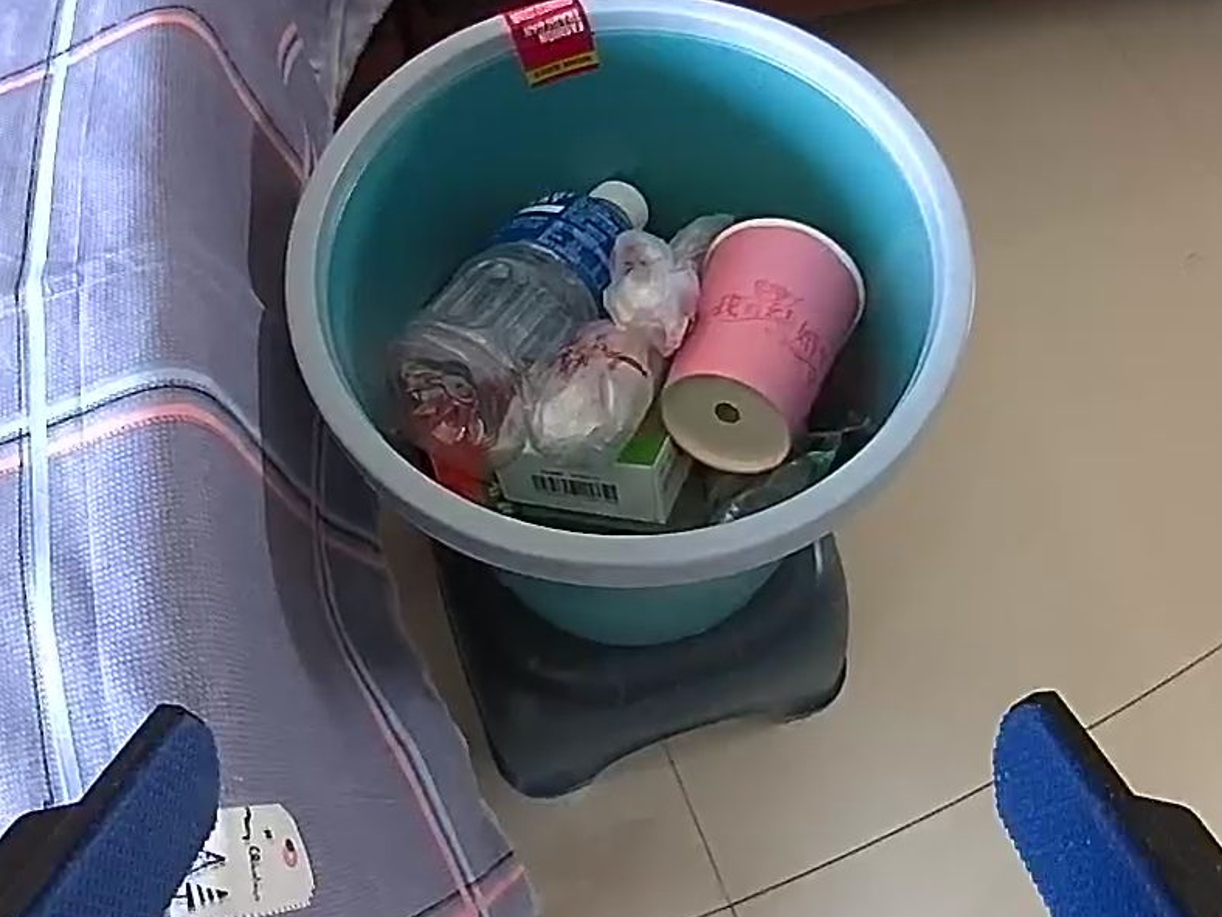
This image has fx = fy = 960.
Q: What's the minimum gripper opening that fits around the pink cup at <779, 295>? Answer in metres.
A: Maybe 0.05 metres.
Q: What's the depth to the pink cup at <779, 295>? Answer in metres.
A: That's 0.35 metres.
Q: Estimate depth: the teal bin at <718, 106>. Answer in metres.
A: I'd say 0.38 metres.
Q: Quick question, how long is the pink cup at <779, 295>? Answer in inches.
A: Roughly 4 inches.
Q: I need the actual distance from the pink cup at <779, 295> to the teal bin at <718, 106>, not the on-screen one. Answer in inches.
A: Around 4 inches.
